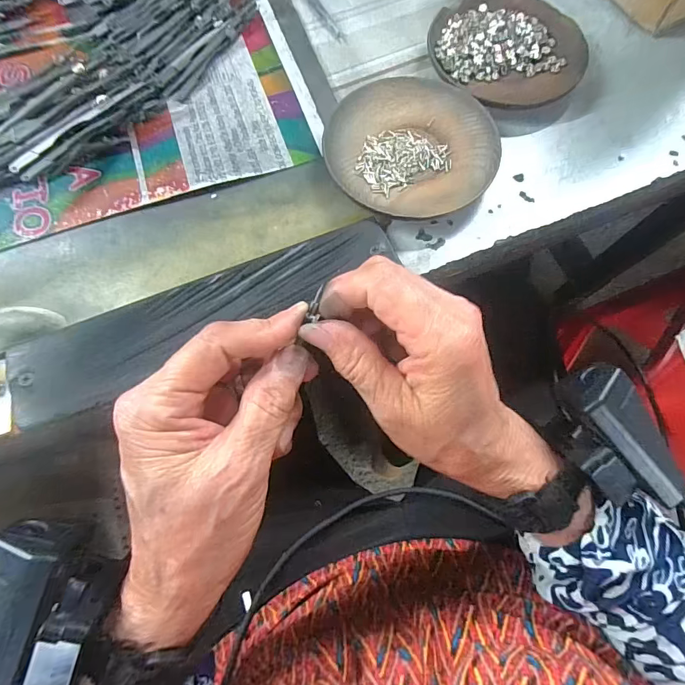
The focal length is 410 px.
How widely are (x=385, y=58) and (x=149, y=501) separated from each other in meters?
0.334

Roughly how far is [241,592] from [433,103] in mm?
383

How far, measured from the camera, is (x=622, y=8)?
309 mm

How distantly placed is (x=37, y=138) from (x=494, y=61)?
325 millimetres

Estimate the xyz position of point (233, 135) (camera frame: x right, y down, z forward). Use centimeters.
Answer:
(-7.7, -14.8, 28.2)

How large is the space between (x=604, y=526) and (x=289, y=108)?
32.2cm

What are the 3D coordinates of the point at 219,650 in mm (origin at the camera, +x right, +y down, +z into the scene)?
(-83, 208, 308)

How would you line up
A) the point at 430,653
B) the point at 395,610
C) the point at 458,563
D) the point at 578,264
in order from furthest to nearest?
the point at 578,264 > the point at 458,563 > the point at 395,610 > the point at 430,653

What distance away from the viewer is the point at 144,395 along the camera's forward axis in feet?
0.535

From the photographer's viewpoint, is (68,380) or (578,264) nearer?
(68,380)

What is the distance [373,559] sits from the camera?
30.4cm

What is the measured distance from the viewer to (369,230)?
25.2 cm

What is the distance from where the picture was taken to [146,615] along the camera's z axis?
16.5cm

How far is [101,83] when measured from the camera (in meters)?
0.273

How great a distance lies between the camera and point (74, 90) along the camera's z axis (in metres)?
0.275

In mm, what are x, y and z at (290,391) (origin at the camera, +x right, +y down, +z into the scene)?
(-22, 20, 181)

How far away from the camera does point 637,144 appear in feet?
0.928

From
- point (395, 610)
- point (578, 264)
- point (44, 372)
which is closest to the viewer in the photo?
point (44, 372)

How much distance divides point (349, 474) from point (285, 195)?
26.1 cm

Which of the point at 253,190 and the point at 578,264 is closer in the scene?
the point at 253,190

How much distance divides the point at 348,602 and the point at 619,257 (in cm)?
63.9

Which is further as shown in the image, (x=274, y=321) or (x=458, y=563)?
(x=458, y=563)

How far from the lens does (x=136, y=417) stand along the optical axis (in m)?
0.160
